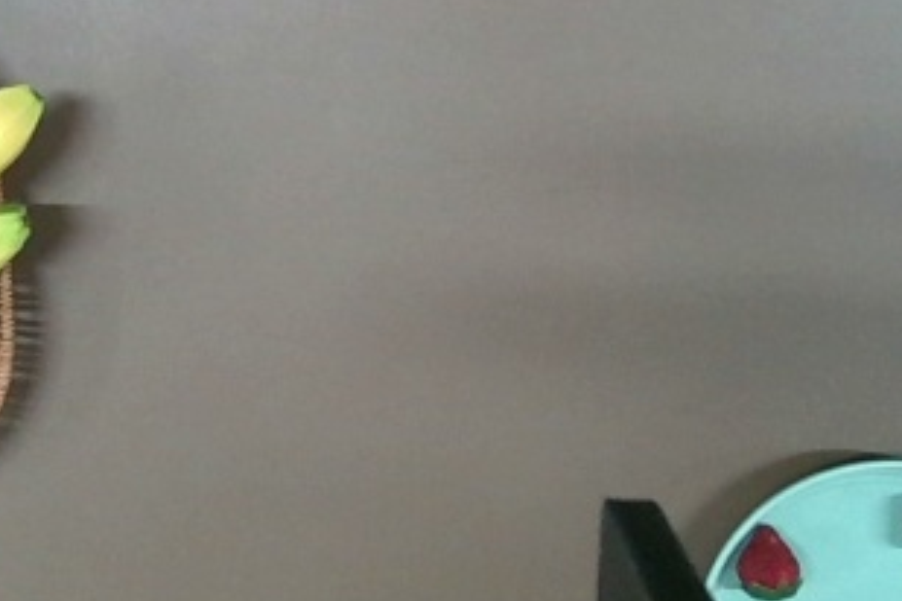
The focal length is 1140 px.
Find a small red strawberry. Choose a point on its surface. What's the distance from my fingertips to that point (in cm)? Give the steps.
Where the fingertips would meet: at (268, 562), depth ≈ 16.4 cm
Small red strawberry: at (769, 561), depth ≈ 59.8 cm
Ahead = object depth - fingertip depth = 59.8 - 16.4 = 43.4 cm
Right of the fingertips ≈ 23.9 cm
Down from the fingertips ≈ 16.5 cm
Distance = √(ahead² + right² + down²) = √(43.4² + 23.9² + 16.5²) = 52.2 cm
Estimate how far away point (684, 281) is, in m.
0.600
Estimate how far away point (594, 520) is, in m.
0.616
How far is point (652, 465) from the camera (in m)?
0.611
